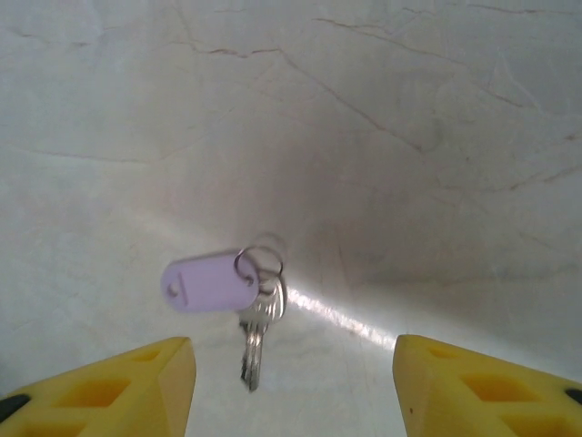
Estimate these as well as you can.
For a narrow frame that holds only half the photo, right or left, which half should go in so the pale lilac key near <203, 284> is included?
A. right B. left
Answer: B
Would turning the camera left reduce the error in centring the pale lilac key near <203, 284>?
A. no B. yes
Answer: B
